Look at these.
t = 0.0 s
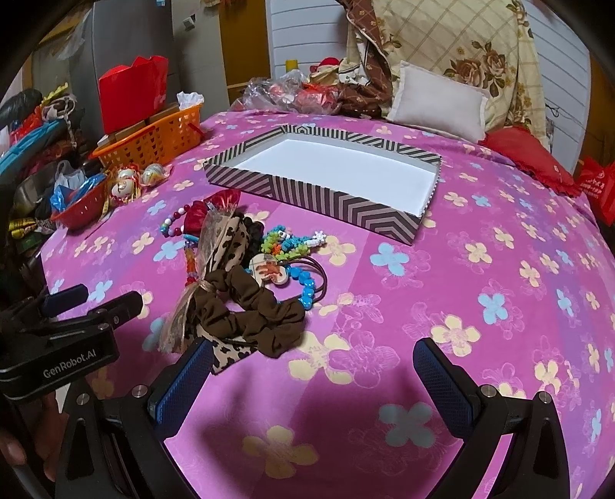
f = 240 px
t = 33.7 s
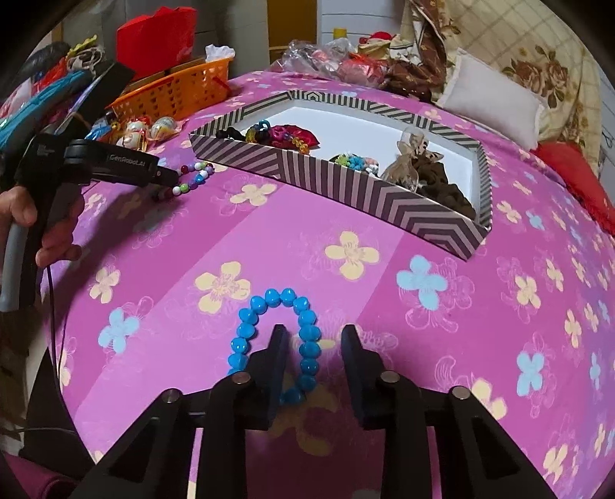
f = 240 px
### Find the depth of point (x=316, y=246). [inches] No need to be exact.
7

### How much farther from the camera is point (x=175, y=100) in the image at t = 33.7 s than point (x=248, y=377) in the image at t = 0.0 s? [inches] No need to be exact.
8

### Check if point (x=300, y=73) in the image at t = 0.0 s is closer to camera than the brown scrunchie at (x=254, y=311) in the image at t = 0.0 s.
No.

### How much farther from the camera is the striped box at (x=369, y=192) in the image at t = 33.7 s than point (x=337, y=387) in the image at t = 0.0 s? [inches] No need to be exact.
1

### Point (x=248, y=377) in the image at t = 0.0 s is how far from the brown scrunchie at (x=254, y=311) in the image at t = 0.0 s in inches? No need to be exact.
2

